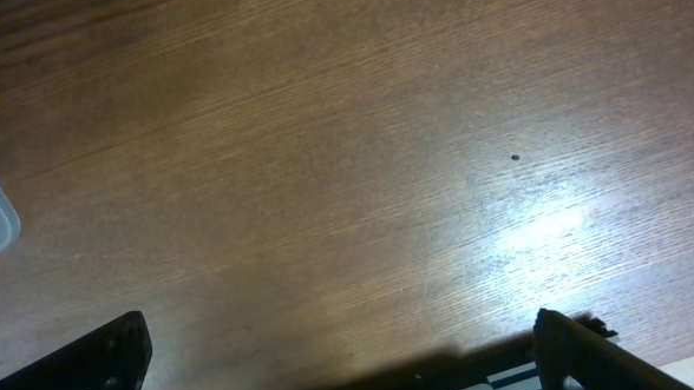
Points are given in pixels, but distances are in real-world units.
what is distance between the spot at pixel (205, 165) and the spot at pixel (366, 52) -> About 13.2 centimetres.
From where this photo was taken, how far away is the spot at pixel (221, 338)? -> About 28.8 centimetres.
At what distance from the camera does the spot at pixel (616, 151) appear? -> About 27.6 centimetres.
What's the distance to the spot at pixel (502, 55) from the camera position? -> About 25.7 centimetres.
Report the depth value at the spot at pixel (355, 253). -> About 28.0 centimetres.
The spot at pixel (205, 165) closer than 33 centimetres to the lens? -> Yes.
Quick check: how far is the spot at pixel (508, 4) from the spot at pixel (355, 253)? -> About 19.6 centimetres.
